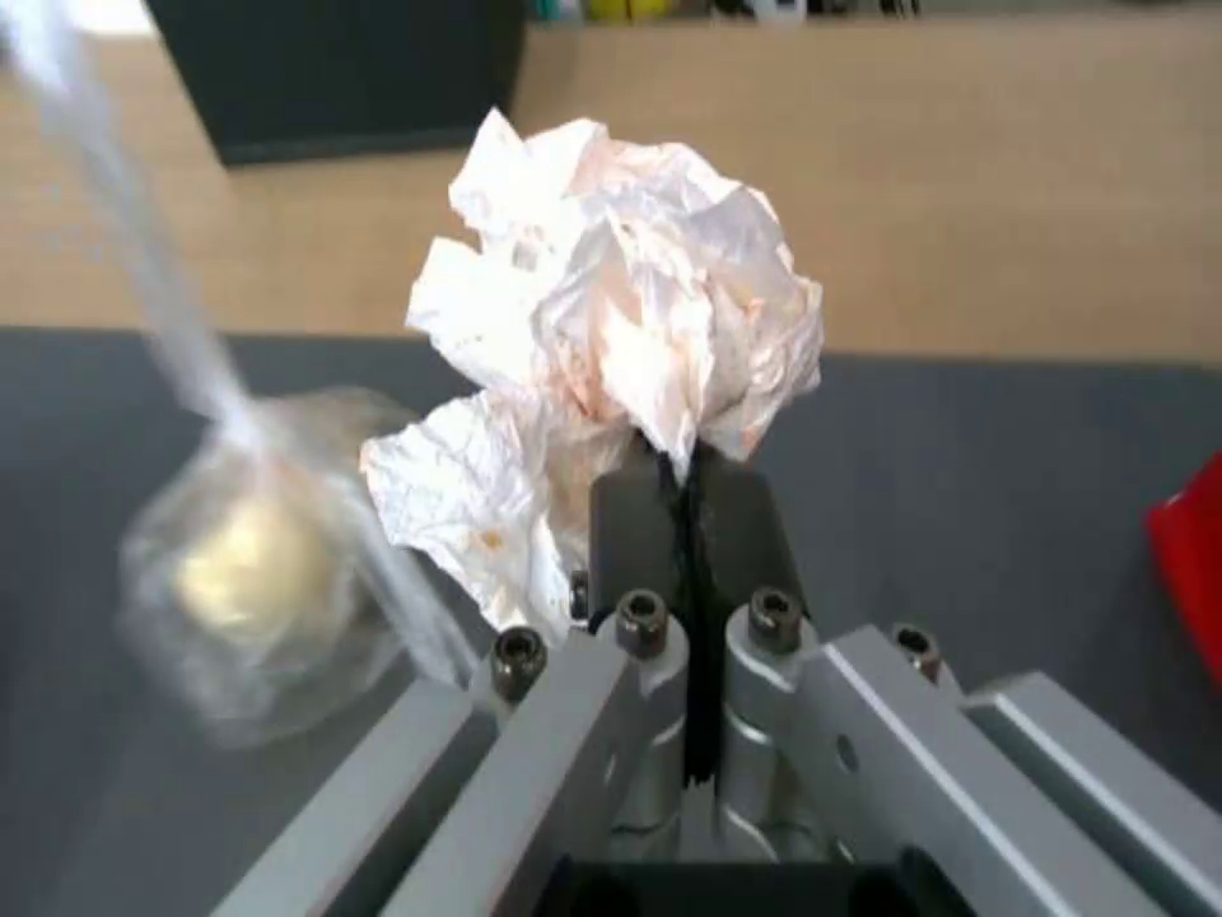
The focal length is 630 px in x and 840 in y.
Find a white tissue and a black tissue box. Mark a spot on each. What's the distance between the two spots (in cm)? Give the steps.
White tissue: at (630, 294), depth ≈ 13.6 cm
Black tissue box: at (290, 78), depth ≈ 37.4 cm
Difference across the image ≈ 25.1 cm
Depth difference = 37.4 - 13.6 = 23.8 cm
Straight-line distance = √(difference across the image² + depth difference²) = √(25.1² + 23.8²) = 34.6 cm
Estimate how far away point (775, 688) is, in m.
0.089
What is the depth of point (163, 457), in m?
0.312
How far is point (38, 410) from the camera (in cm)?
33.3
